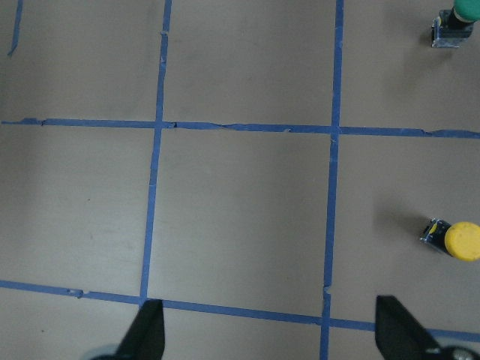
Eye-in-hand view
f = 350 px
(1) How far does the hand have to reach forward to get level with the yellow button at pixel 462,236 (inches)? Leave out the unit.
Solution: 7.1
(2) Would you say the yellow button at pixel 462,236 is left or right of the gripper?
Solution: right
